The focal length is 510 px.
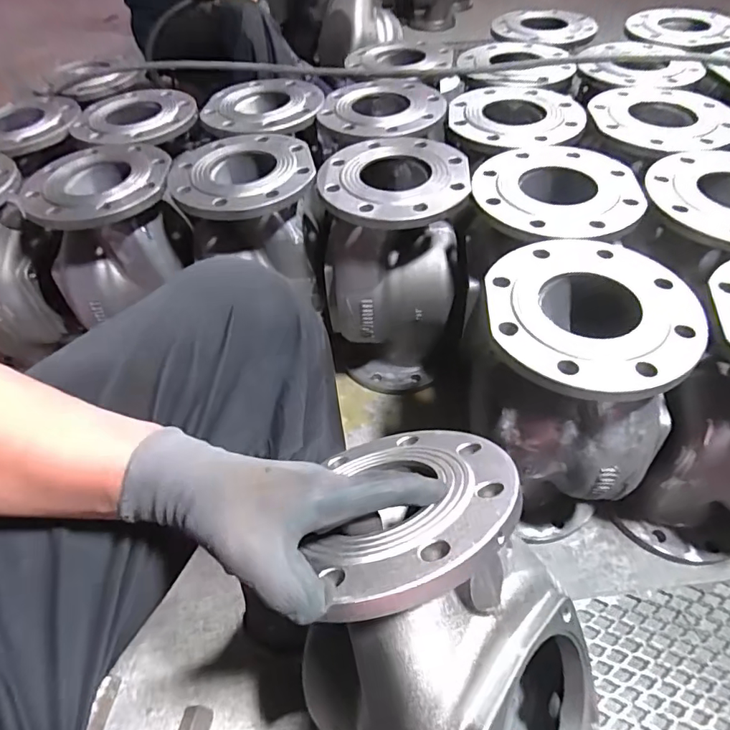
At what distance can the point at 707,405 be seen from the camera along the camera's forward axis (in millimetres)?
546

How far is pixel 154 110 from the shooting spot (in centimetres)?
90.9

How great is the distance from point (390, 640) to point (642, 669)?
1.536 feet

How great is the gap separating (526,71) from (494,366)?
580mm

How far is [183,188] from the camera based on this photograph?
27.39 inches

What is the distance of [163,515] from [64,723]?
160 millimetres

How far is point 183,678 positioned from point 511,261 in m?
0.656

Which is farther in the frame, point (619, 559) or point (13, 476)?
point (619, 559)

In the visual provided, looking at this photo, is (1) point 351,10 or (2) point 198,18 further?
(1) point 351,10

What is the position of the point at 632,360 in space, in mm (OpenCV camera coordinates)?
(244, -4, 462)

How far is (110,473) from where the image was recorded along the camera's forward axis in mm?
300

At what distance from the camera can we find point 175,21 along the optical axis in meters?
1.191

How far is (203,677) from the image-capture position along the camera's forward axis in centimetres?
64.5

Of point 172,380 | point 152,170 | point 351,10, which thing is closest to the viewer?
point 172,380

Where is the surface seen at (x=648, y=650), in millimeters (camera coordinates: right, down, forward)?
(351, 354, 627)

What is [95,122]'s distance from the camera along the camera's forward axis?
85.4 centimetres

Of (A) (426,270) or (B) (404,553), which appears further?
(A) (426,270)

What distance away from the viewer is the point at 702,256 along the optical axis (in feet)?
2.029

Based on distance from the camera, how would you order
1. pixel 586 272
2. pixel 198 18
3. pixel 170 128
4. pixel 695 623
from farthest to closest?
1. pixel 198 18
2. pixel 170 128
3. pixel 695 623
4. pixel 586 272

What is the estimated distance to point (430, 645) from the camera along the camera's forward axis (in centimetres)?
41.0

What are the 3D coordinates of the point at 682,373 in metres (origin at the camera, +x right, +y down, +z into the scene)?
(0.282, 0.008, 0.450)

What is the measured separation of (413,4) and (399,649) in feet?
8.089

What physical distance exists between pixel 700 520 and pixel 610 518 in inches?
4.52
